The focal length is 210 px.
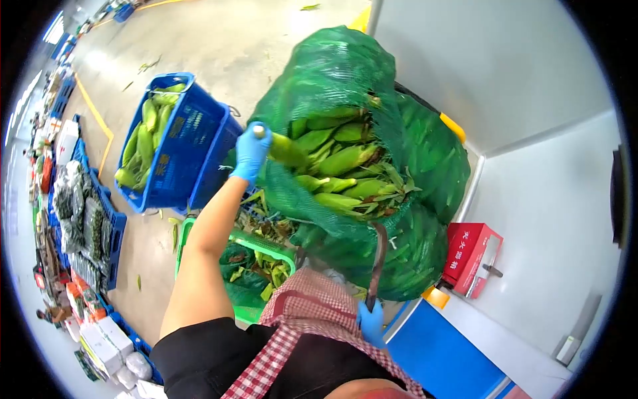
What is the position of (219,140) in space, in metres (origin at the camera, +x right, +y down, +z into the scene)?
(-0.528, -0.313, 1.017)

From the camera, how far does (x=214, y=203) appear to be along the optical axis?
35.6 cm

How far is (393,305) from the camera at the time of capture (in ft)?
4.170

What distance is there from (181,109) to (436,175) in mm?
1235

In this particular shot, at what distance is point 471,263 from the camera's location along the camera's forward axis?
72.4 cm

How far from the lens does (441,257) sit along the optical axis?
88.5 cm

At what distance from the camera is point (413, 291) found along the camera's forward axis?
2.827 feet

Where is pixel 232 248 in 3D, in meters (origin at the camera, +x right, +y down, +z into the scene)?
(-0.452, 0.278, 1.038)

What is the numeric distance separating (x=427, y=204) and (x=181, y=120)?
4.037 ft

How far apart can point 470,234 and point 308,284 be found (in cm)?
86.7

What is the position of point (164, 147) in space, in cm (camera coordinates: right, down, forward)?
(-64.6, -21.7, 68.6)

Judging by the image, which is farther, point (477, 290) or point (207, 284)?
point (477, 290)

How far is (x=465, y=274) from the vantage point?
28.70 inches

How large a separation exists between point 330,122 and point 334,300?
637 mm

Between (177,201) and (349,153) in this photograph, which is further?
(177,201)

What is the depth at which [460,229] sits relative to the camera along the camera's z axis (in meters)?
0.918

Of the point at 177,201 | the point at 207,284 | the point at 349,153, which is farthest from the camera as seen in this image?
the point at 177,201

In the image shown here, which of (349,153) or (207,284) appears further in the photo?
(349,153)

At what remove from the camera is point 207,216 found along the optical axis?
333mm

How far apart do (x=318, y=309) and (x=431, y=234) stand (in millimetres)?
682

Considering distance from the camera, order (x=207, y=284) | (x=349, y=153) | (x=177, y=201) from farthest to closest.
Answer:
1. (x=177, y=201)
2. (x=349, y=153)
3. (x=207, y=284)

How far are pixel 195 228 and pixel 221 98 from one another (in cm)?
135.1

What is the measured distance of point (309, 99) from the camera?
566 millimetres
